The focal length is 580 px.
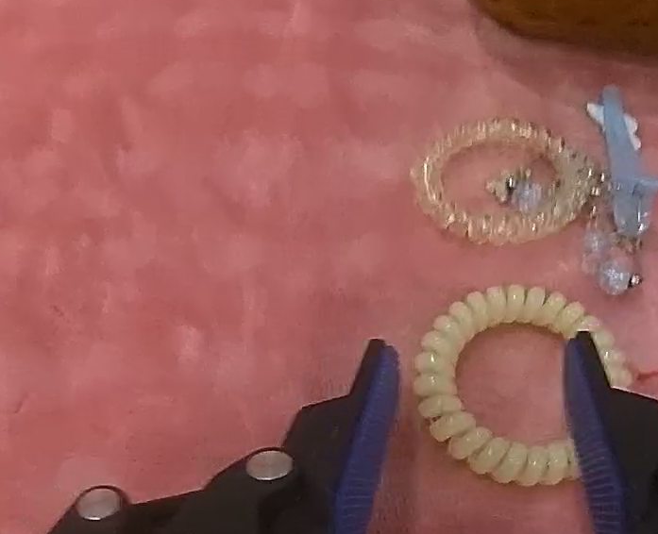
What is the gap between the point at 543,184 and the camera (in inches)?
6.93

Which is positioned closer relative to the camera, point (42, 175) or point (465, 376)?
point (465, 376)

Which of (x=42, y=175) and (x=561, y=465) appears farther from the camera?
(x=42, y=175)

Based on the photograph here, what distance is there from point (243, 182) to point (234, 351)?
0.053 meters

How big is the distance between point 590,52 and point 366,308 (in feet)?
0.516

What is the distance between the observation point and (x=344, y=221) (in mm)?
164

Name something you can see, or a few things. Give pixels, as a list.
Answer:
- cream coil tie (514, 384)

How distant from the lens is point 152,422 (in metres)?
0.131

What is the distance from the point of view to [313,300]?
151 millimetres

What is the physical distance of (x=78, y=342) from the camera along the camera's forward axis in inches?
5.53

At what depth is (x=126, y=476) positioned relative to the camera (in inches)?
4.87

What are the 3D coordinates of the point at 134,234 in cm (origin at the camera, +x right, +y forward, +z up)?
(-5.5, 15.8, 0.8)

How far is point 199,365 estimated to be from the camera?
0.140 m

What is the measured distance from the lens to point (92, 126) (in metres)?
0.178

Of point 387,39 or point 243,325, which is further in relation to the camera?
point 387,39

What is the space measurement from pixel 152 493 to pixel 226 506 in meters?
0.056

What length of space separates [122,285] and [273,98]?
0.080 meters

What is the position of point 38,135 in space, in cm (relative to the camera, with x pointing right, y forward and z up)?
(-10.0, 17.5, 4.0)
